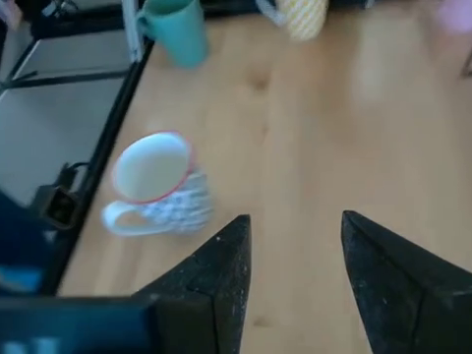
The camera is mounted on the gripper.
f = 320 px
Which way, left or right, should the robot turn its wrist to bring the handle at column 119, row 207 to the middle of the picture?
left
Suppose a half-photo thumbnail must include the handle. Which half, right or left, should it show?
left
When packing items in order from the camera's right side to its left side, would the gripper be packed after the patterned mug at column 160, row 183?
no
